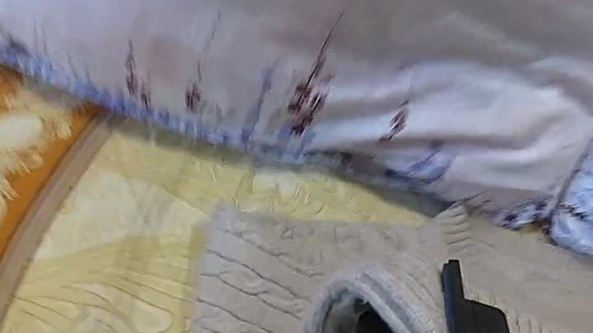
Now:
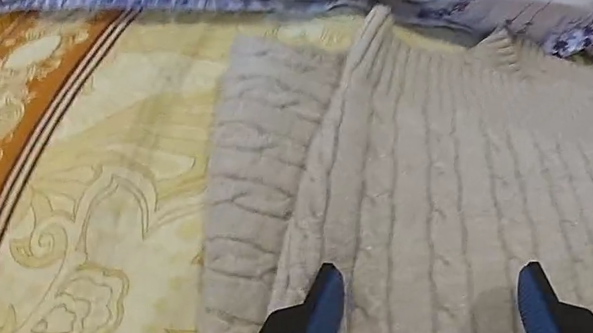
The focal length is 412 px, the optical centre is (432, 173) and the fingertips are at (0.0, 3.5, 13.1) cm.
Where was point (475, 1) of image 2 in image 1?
[441, 180]
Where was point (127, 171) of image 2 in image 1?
[111, 317]
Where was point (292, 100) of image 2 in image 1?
[265, 289]
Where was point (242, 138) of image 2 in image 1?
[220, 322]
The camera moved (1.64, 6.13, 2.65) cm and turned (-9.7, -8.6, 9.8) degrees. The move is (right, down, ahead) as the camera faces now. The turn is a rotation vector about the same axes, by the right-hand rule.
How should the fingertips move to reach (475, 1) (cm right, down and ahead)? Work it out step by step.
Match in image 1: (441, 180)
Lens distortion: too large to triangulate
Depth by eye ≈ 23.9 cm
Right of the camera ≈ 2.7 cm
Down from the camera ≈ -10.8 cm
Offset = (right, down, depth) - fingertips = (2.7, -10.8, 23.9) - (0.0, 3.5, 13.1) = (2.7, -14.3, 10.8) cm
Would the fingertips close on that exact spot? no
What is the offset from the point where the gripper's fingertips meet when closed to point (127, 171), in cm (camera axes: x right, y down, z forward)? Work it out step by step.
Match in image 1: (111, 317)
Lens distortion: too large to triangulate
Depth by eye ≈ 13.6 cm
Right of the camera ≈ -12.6 cm
Down from the camera ≈ -0.1 cm
Offset = (right, down, depth) - fingertips = (-12.6, -0.1, 13.6) - (0.0, 3.5, 13.1) = (-12.6, -3.6, 0.5) cm
Would the fingertips close on that exact spot? no
